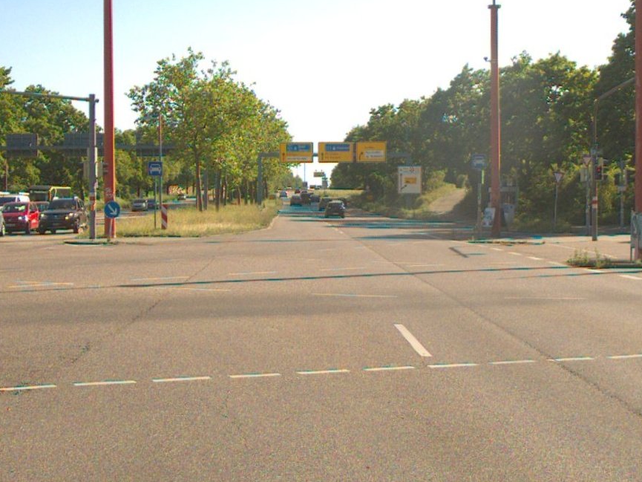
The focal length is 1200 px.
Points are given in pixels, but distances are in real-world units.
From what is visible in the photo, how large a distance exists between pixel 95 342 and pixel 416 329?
4.01 meters

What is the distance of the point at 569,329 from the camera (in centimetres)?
1515

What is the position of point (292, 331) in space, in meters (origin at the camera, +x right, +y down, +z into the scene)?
(-0.35, 1.04, 14.40)

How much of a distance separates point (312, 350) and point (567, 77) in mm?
62739

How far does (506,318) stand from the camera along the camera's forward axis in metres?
16.4

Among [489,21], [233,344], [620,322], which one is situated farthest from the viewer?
[489,21]

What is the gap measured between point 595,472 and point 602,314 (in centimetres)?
1020

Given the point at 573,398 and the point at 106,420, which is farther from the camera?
the point at 573,398

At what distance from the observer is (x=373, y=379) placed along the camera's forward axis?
10.8 meters

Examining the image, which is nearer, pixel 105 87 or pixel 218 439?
pixel 218 439

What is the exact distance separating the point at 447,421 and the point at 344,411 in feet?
2.63

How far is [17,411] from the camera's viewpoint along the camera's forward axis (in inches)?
357

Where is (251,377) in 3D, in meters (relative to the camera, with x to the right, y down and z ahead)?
(-0.62, 1.17, 10.86)

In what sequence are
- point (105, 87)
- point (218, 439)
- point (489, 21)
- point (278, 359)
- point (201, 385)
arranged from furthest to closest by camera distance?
1. point (489, 21)
2. point (105, 87)
3. point (278, 359)
4. point (201, 385)
5. point (218, 439)

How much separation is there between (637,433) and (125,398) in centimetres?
398

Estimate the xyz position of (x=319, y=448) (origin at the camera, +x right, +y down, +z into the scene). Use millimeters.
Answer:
(-9, 1275, 7764)

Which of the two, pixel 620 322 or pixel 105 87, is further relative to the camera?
pixel 105 87

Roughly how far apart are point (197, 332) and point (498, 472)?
24.6ft

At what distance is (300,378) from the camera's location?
1095 cm

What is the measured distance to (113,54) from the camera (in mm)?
47553

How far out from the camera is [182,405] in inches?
368

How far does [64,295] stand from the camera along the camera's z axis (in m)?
19.5

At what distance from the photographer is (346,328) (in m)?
14.9
